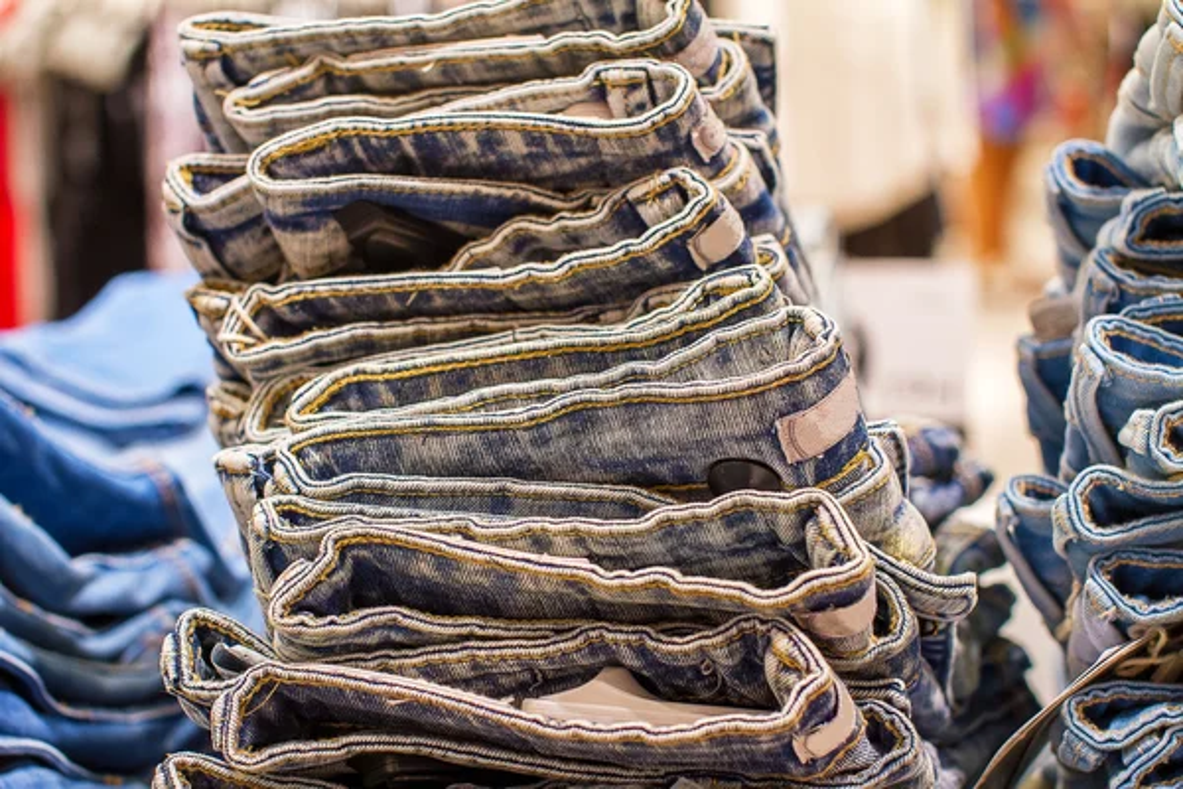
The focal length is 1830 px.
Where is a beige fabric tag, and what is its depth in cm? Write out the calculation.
Pixel: (821, 423)
Edge pixels: (785, 452), (856, 393)
Apparent size = √((856 - 785)² + (452 - 393)²) = 92 px
Real size ≈ 5.0 cm
Distance = focal length · real size / apparent size = 1830 · 5.0 / 92 = 99.5 cm
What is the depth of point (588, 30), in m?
1.160
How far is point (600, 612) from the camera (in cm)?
101.2
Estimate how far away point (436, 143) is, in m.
1.101
